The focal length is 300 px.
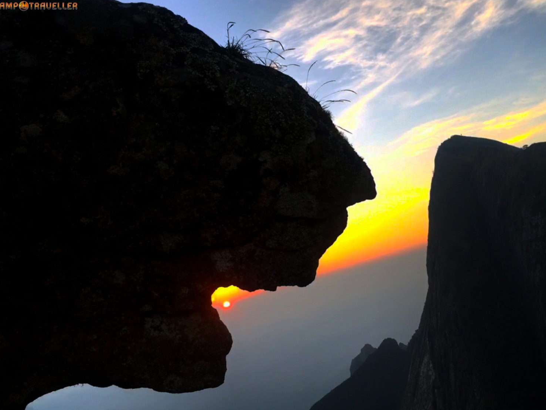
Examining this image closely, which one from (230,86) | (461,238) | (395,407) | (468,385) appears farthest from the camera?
(395,407)

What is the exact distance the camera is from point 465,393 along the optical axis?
96.5ft

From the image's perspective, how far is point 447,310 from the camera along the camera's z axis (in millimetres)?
34872

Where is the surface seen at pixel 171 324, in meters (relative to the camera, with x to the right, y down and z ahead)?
(-2.96, 3.47, 8.66)

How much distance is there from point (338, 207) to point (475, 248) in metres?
35.0

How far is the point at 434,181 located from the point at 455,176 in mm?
3506

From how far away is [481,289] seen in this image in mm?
32809

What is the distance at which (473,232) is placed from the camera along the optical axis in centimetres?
3784

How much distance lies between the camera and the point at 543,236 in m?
25.5

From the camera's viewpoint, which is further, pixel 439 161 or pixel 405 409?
pixel 439 161

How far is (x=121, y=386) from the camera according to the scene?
902 centimetres

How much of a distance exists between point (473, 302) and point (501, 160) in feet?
55.8

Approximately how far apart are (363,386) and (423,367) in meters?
21.1

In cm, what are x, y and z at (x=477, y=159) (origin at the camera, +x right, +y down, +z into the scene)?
(2844, -632, 4210)

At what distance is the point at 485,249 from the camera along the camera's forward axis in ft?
117

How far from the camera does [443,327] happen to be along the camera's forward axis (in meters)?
35.3

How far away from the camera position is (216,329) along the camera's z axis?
9.32 m

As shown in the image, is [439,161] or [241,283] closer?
[241,283]

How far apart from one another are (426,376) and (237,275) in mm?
39694

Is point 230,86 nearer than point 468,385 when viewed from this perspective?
Yes

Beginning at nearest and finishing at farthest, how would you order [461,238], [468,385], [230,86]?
[230,86] < [468,385] < [461,238]

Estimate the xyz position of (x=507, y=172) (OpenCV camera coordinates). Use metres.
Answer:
(26.08, -3.66, 33.72)

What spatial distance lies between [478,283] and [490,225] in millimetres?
7450
